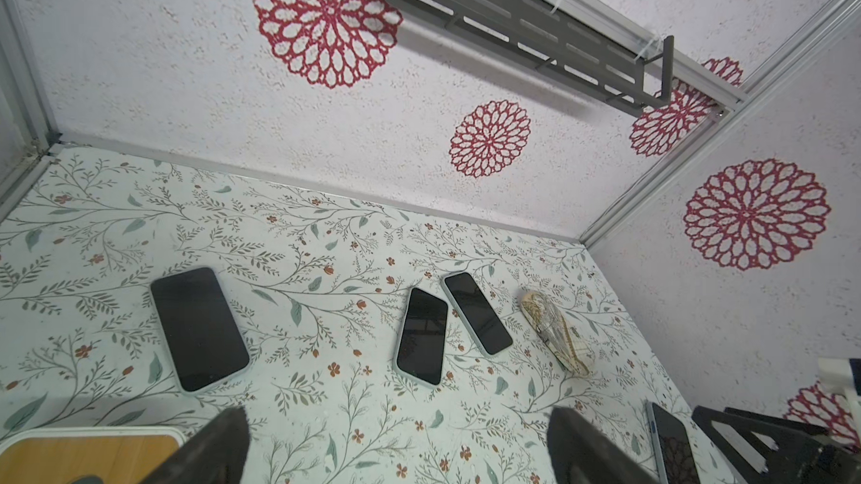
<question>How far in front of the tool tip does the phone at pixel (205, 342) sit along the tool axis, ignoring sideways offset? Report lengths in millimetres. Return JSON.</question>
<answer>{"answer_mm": 216}</answer>
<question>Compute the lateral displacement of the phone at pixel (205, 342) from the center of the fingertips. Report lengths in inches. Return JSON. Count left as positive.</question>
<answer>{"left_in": 8.7}</answer>
